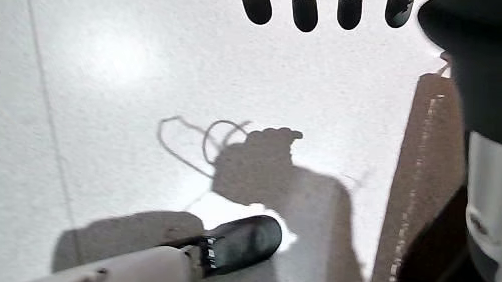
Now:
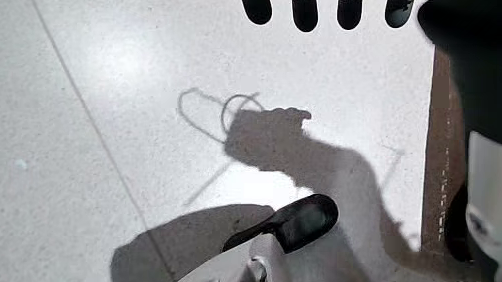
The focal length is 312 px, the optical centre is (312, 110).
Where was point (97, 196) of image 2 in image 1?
[27, 170]
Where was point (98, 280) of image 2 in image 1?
[2, 263]
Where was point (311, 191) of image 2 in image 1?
[260, 210]
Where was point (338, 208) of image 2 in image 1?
[283, 235]
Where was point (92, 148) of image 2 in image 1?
[36, 119]
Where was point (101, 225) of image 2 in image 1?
[22, 203]
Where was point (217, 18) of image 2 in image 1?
[203, 16]
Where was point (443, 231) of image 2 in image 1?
[394, 281]
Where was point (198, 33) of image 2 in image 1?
[180, 26]
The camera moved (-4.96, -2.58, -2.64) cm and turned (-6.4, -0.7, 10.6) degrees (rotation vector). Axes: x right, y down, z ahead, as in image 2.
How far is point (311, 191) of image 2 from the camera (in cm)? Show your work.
Match in image 1: (260, 210)
Lens distortion: small
Corrected for the turn = (260, 210) rotated by (6.4, 0.7, -10.6) degrees = (281, 180)
Parallax in x = 281 - 311 = -30 px
Pixels from centre = 281 - 312 = -31 px
Depth = (focal length * move right - pixels from centre * move ahead) / parallax = (312 * (-4.96) - (-31) * (-2.64)) / (-30) = (-1547.52 - 81.84) / (-30) = -1629.36 / (-30) = 54.3 cm
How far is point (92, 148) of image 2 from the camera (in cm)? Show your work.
Match in image 1: (36, 119)
Lens distortion: small
Corrected for the turn = (36, 119) rotated by (6.4, 0.7, -10.6) degrees = (47, 134)
Parallax in x = 47 - 92 = -45 px
Pixels from centre = 47 - 312 = -265 px
Depth = (focal length * move right - pixels from centre * move ahead) / parallax = (312 * (-4.96) - (-265) * (-2.64)) / (-45) = (-1547.52 - 699.6) / (-45) = -2247.12 / (-45) = 49.9 cm
